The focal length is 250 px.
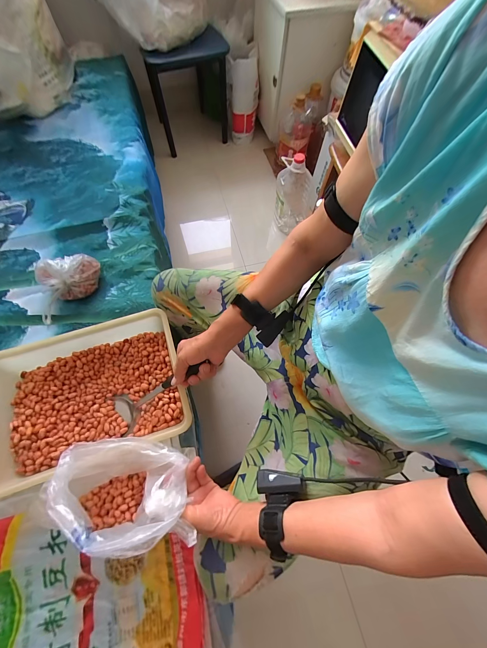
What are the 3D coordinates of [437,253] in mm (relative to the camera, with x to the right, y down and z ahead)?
(150, -54, 194)

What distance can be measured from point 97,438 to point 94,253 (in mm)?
492

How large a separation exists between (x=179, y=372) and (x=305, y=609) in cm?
149.2

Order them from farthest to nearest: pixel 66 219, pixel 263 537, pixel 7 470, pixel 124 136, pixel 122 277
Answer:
pixel 124 136 > pixel 66 219 > pixel 122 277 > pixel 7 470 > pixel 263 537

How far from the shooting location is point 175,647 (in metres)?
0.412

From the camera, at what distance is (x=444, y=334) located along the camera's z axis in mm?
209

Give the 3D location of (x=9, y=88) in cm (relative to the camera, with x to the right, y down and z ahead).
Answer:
(-74.6, -75.0, 79.7)

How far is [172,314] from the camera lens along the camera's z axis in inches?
22.87

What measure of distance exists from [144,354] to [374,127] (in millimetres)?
546

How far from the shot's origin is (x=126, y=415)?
540mm

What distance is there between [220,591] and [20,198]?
43.74 inches

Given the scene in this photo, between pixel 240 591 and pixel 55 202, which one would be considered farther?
pixel 55 202

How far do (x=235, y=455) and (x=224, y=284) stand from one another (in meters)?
0.652

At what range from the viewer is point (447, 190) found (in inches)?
7.04

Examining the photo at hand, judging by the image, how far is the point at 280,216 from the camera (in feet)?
4.045

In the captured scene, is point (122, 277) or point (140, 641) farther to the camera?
point (122, 277)

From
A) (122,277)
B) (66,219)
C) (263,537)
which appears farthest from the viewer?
(66,219)

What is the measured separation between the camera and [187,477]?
1.379ft

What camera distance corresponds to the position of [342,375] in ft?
1.073

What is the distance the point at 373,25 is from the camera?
60.6 cm

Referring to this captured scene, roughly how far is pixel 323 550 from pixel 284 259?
37.8cm

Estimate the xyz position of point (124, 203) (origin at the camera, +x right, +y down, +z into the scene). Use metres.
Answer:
(-0.366, -0.371, 0.768)

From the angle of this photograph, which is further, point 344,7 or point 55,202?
point 344,7
